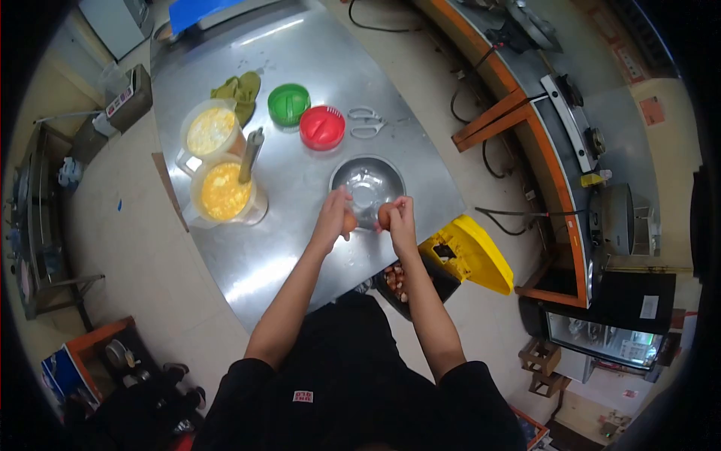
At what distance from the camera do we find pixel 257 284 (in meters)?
0.562

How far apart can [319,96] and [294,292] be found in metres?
0.563

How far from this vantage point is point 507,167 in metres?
1.671

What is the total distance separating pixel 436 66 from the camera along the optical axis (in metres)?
1.587

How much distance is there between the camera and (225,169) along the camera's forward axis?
15.82 inches

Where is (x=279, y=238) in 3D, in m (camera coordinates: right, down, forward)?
(-0.198, 0.039, 0.587)

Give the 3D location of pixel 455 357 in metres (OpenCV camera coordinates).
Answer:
(0.200, 0.269, 0.378)

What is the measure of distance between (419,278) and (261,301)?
0.409 metres

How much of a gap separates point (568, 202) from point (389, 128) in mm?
1213

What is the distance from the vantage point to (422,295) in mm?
439

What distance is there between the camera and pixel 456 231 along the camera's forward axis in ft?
3.126

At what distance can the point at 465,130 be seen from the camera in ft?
4.735

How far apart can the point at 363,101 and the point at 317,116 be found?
0.527 ft

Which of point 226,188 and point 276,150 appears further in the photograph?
point 276,150

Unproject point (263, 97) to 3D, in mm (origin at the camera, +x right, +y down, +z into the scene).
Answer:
(-282, -388, 596)

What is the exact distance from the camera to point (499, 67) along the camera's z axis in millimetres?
884

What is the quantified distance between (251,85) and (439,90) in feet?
5.384

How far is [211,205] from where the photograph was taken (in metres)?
0.391

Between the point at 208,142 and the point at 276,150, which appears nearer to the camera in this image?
the point at 208,142

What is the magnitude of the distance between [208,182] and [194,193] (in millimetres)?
40
